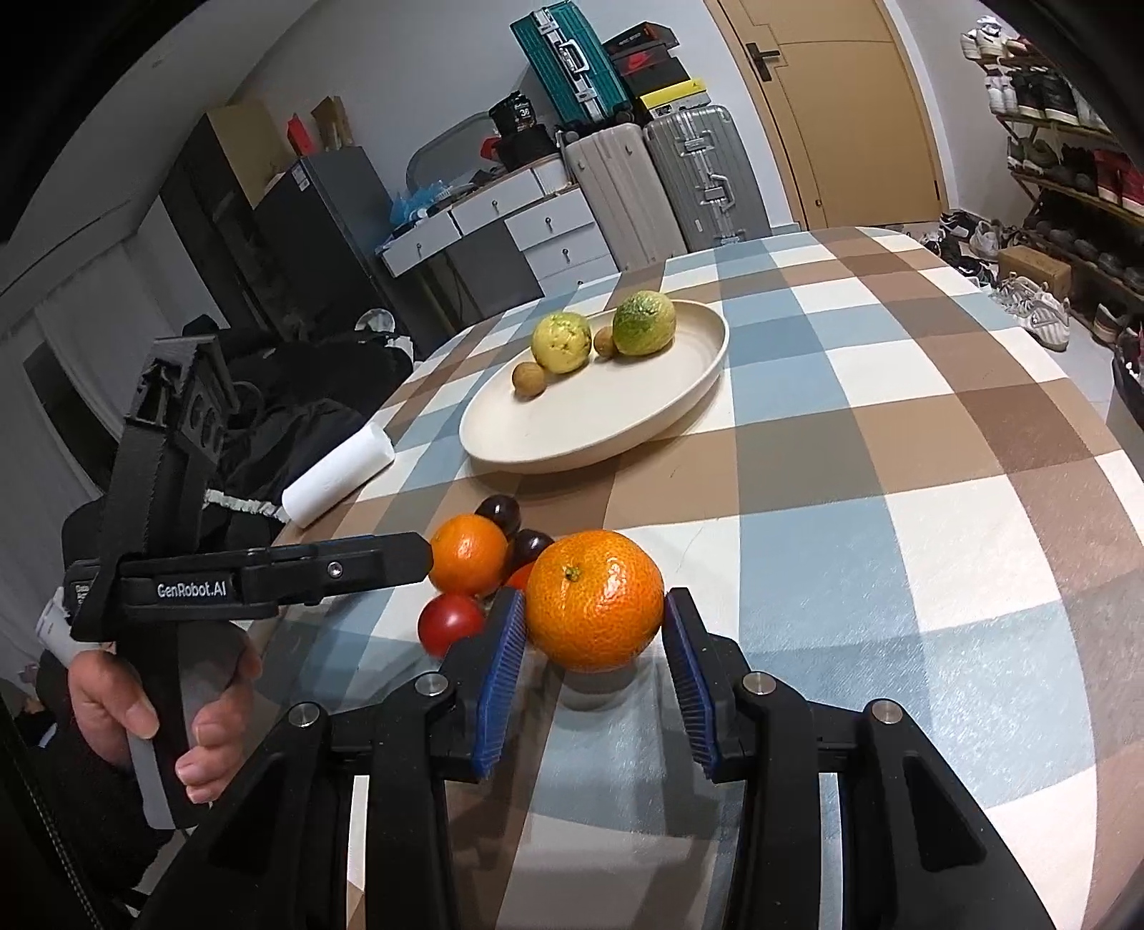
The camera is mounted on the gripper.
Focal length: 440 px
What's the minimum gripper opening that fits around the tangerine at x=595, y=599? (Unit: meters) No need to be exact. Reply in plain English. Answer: The tangerine at x=595, y=599 measures 0.04 m across.
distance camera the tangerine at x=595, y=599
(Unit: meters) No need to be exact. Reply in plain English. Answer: Relative to the camera, the tangerine at x=595, y=599 sits at a depth of 0.11 m.
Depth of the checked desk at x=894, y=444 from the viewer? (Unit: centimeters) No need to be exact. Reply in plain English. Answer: From where the picture was taken, the checked desk at x=894, y=444 is about 17 cm away.
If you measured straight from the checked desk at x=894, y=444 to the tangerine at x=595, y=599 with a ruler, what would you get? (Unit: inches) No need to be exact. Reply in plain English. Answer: The straight-line distance between the checked desk at x=894, y=444 and the tangerine at x=595, y=599 is 6 in.
